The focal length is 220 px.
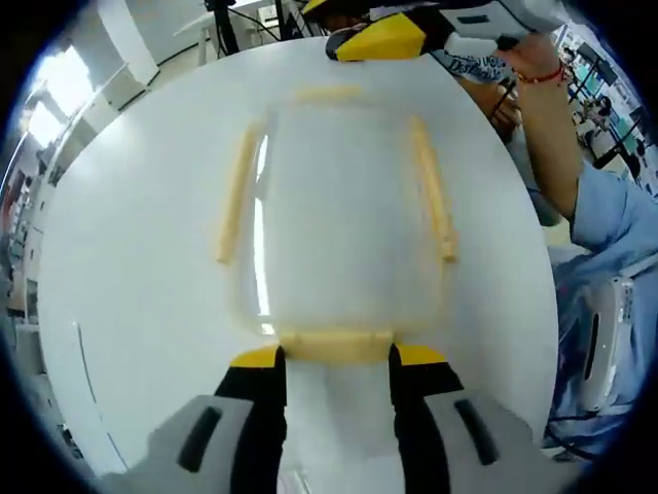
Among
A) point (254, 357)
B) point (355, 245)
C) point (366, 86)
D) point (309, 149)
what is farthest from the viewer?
point (366, 86)

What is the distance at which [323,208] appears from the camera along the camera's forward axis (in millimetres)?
143

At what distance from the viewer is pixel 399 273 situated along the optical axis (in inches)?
5.13

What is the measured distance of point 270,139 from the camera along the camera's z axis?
164 millimetres

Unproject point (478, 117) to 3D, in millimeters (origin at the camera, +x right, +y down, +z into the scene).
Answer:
(166, -148, 177)

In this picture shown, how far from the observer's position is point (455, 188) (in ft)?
0.486

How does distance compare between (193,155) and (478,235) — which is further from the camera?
(193,155)

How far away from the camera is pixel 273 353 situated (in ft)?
0.302

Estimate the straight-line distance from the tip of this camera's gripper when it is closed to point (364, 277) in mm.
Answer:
38

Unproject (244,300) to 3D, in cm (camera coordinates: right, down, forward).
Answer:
(-5.8, 3.5, 12.7)

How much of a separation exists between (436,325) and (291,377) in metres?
0.096

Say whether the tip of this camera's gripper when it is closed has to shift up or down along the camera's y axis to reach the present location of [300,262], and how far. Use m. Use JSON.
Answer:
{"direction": "up", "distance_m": 0.040}

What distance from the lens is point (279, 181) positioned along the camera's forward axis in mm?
151

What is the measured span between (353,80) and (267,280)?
222 millimetres

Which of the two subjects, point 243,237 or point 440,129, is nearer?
point 243,237

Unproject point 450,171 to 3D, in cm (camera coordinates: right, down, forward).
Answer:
(9.5, -6.1, 15.3)

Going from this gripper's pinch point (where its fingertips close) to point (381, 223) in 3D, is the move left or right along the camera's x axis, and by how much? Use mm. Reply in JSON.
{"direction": "right", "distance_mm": 33}

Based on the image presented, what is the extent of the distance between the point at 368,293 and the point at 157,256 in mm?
169

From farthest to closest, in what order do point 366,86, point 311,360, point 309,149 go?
point 366,86 → point 309,149 → point 311,360

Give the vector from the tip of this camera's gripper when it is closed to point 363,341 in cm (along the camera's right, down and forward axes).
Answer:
(1.8, 0.3, -1.2)

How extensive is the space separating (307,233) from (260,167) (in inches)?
2.72

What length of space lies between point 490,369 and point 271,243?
183mm

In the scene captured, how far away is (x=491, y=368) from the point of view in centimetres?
10.8

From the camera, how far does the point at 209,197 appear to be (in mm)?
149

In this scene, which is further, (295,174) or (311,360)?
(295,174)

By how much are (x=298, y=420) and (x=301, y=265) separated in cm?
10.4

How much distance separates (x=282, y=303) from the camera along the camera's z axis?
0.126 metres
